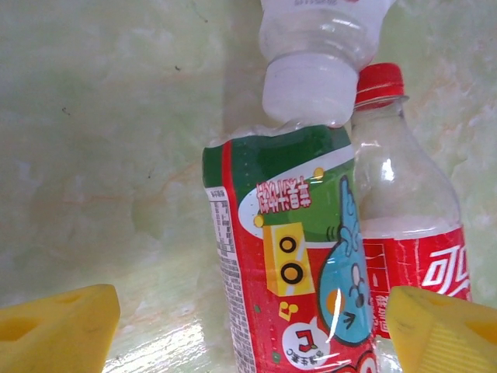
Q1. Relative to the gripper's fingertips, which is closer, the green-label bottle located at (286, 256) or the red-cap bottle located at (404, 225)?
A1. The green-label bottle

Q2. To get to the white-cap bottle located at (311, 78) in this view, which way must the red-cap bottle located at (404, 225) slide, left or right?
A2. Left

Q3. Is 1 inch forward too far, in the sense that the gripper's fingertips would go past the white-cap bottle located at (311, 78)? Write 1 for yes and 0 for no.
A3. 0

